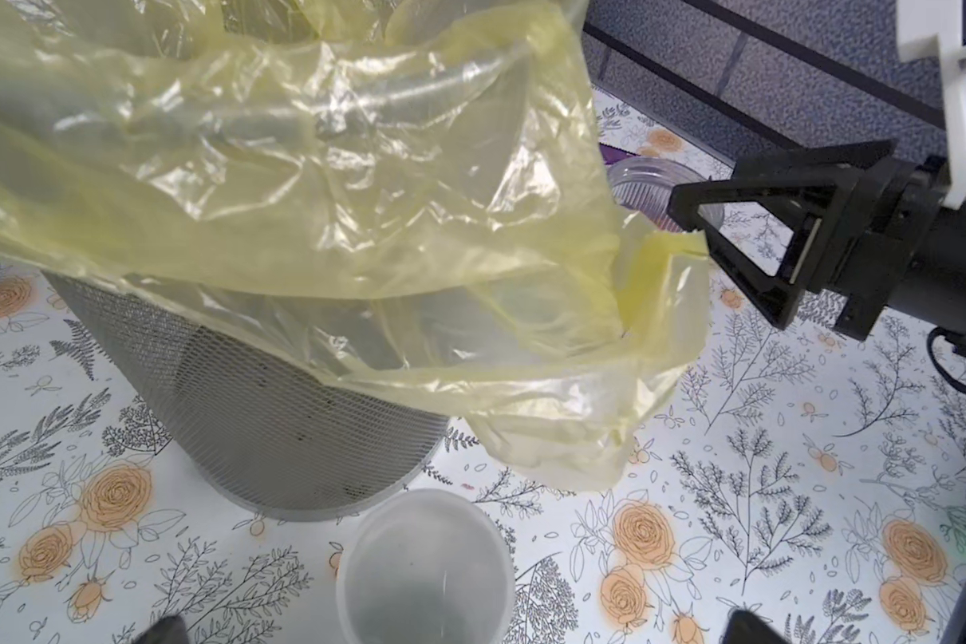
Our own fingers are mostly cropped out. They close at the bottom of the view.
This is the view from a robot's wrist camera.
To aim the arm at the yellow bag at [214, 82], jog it 1.7 inches to the left and 3.2 inches up.
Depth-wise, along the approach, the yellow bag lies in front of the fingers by 1.8 inches.
